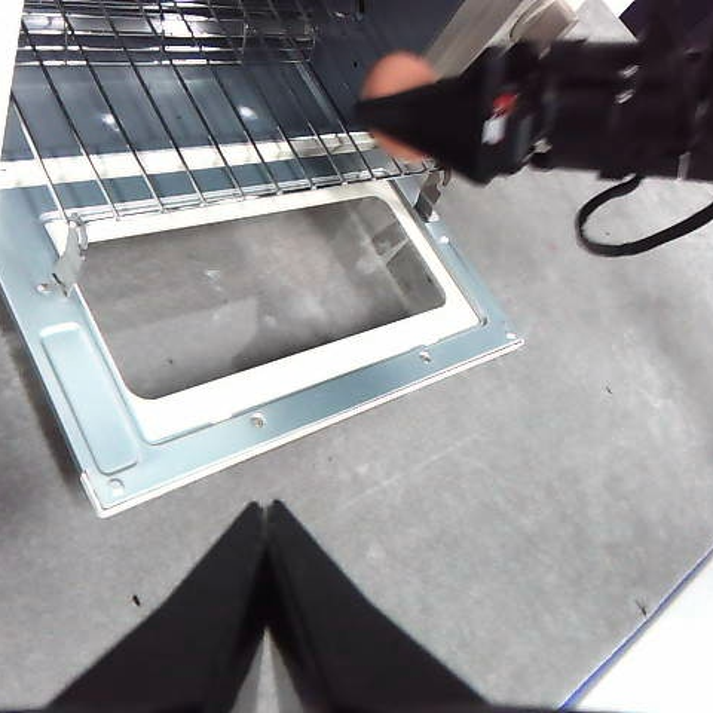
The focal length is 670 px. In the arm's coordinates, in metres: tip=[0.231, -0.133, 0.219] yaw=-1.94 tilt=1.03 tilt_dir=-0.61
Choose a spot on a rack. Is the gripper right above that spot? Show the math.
Rack: at (155, 107)
Spot straight below the gripper: (86, 704)
Gap right in the image ≈ -0.017 m (measured in the arm's xy plane; from this camera angle, the point appears right of the landing spot)
Gap up in the image ≈ 0.340 m
Image right, in the arm's axes = (cos(yaw), sin(yaw)) = (cos(-1.94), sin(-1.94)) = (-0.361, -0.933)
Image up, in the arm's axes = (-sin(yaw), cos(yaw)) = (0.933, -0.361)
Move = gap right × image right + gap up × image up = -0.017 × (-0.361, -0.933) + 0.340 × (0.933, -0.361) = (0.323, -0.107) m
New position = tip + move = (0.231, -0.133) + (0.323, -0.107) = (0.554, -0.240) m
Distance to move = √(0.323² + (-0.107)²) = 0.340 m
Lined up (within 0.02 m)? 0.340 ≥ 0.02, so no
